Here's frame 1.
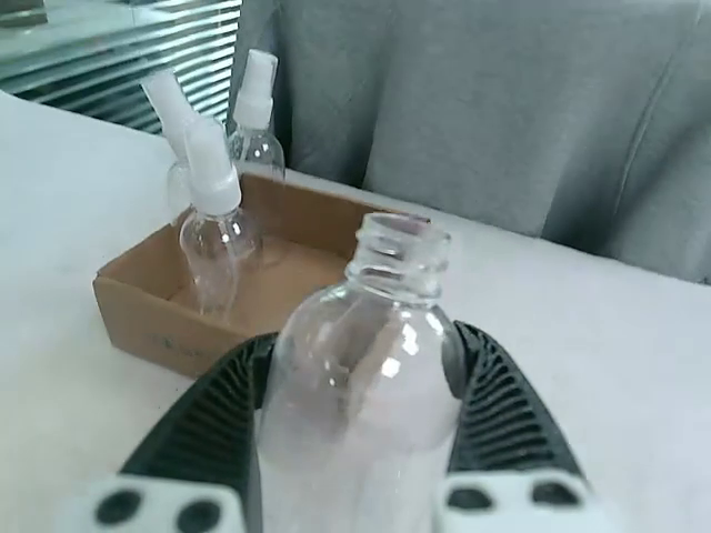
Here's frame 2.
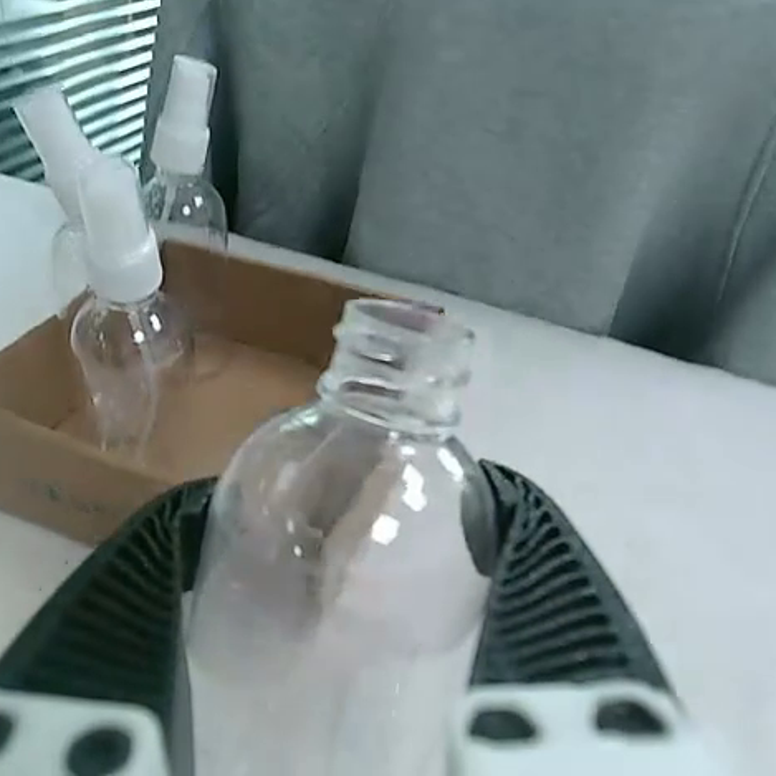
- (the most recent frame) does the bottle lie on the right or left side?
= left
